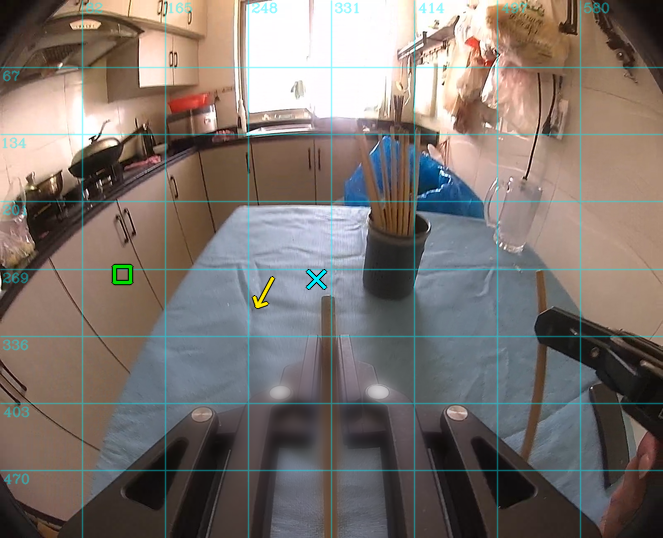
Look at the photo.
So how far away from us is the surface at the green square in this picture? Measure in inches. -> 30.7 in or so.
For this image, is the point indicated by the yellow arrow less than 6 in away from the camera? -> No.
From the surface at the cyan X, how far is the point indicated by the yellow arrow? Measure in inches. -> Close to 3.7 in.
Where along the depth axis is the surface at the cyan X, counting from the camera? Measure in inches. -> Close to 14.4 in.
